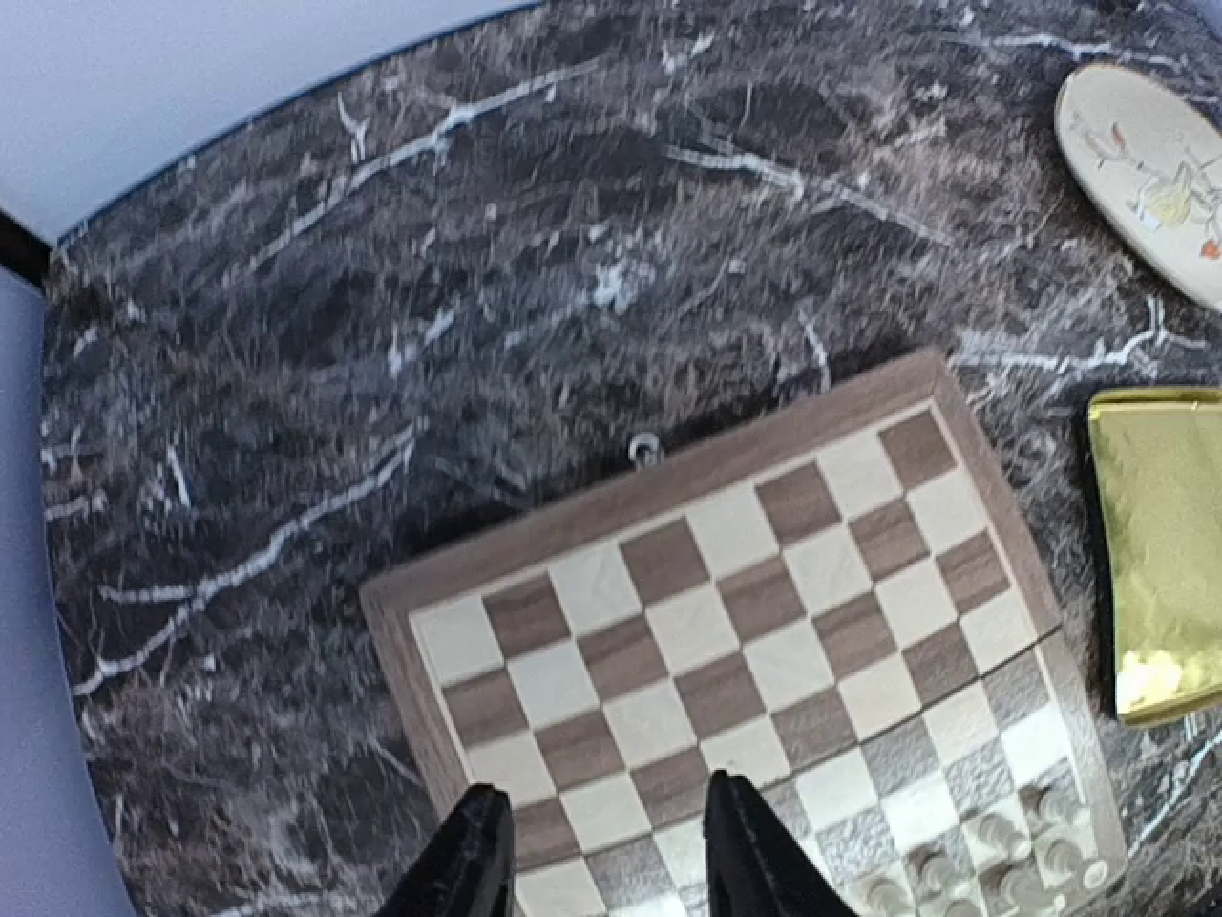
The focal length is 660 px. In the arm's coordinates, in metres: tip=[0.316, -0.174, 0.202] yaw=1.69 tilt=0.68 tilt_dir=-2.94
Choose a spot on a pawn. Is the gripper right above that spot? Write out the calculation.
Pawn: pixel (995, 830)
Where the gripper would land: (636, 702)
Offset right in the image ≈ 0.158 m
Offset up in the image ≈ -0.074 m
Image right, in the arm's axes = (cos(yaw), sin(yaw)) = (cos(1.69), sin(1.69)) = (-0.119, 0.993)
Image up, in the arm's axes = (-sin(yaw), cos(yaw)) = (-0.993, -0.119)
Move = offset right × image right + offset up × image up = 0.158 × (-0.119, 0.993) + (-0.074) × (-0.993, -0.119) = (0.055, 0.166) m
New position = tip + move = (0.316, -0.174) + (0.055, 0.166) = (0.371, -0.008) m
Distance to move = √(0.055² + 0.166²) = 0.175 m
Lined up (within 0.02 m)? 0.175 ≥ 0.02, so no
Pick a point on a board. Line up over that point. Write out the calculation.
Board: pixel (804, 606)
Where the gripper would land: (636, 702)
Offset right in the image ≈ 0.069 m
Offset up in the image ≈ 0.035 m
Image right, in the arm's axes = (cos(yaw), sin(yaw)) = (cos(1.69), sin(1.69)) = (-0.119, 0.993)
Image up, in the arm's axes = (-sin(yaw), cos(yaw)) = (-0.993, -0.119)
Move = offset right × image right + offset up × image up = 0.069 × (-0.119, 0.993) + 0.035 × (-0.993, -0.119) = (-0.043, 0.064) m
New position = tip + move = (0.316, -0.174) + (-0.043, 0.064) = (0.273, -0.110) m
Distance to move = √((-0.043)² + 0.064²) = 0.077 m
Lined up before the move (within 0.02 m)? 0.077 ≥ 0.02, so no
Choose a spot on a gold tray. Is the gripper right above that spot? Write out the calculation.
Gold tray: pixel (1156, 438)
Where the gripper would land: (636, 702)
Offset right in the image ≈ 0.292 m
Offset up in the image ≈ 0.104 m
Image right, in the arm's axes = (cos(yaw), sin(yaw)) = (cos(1.69), sin(1.69)) = (-0.119, 0.993)
Image up, in the arm's axes = (-sin(yaw), cos(yaw)) = (-0.993, -0.119)
Move = offset right × image right + offset up × image up = 0.292 × (-0.119, 0.993) + 0.104 × (-0.993, -0.119) = (-0.138, 0.278) m
New position = tip + move = (0.316, -0.174) + (-0.138, 0.278) = (0.178, 0.104) m
Distance to move = √((-0.138)² + 0.278²) = 0.310 m
Lined up (within 0.02 m)? 0.310 ≥ 0.02, so no
